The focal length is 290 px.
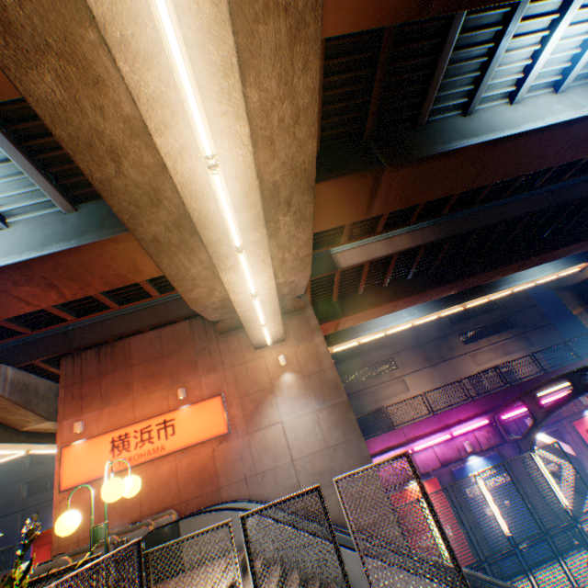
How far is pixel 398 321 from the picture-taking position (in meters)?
24.0

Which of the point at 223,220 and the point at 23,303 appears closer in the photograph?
the point at 223,220

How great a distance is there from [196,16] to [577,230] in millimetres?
27761

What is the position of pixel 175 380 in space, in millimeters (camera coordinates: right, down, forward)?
(-5432, 3964, 13422)

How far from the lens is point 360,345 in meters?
40.7

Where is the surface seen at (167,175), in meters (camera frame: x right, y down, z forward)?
(-2.46, -2.30, 5.73)

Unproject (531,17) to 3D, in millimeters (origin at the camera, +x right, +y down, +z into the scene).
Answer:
(6283, -7303, 7777)

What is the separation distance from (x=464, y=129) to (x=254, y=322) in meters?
9.52

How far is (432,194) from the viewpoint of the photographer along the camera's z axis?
10.4 meters

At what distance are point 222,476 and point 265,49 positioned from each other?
13.3m

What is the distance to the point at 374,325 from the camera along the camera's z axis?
23875mm

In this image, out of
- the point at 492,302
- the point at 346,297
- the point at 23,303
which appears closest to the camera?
the point at 23,303

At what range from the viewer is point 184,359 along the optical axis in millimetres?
13867

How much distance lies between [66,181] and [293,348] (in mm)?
10248

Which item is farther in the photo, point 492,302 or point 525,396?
point 492,302

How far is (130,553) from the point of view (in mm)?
3676

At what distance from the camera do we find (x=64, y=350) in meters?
14.3

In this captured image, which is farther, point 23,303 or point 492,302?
point 492,302

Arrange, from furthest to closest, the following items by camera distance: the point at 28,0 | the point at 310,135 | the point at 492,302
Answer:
the point at 492,302
the point at 310,135
the point at 28,0

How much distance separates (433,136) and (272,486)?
13.6m

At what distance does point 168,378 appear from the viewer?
13.5m

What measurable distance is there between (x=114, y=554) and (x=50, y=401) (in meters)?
16.5

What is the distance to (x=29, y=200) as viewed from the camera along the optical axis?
7715 mm
